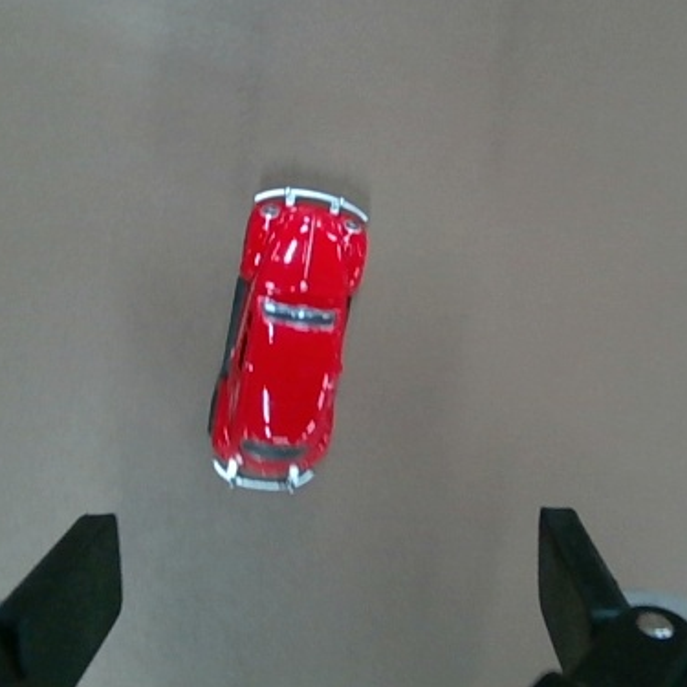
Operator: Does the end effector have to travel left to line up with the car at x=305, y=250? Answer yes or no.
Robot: Yes
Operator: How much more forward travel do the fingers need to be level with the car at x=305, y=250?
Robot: 93 millimeters
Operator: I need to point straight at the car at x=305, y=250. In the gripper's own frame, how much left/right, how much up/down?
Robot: Left: 16 millimeters; up: 57 millimeters
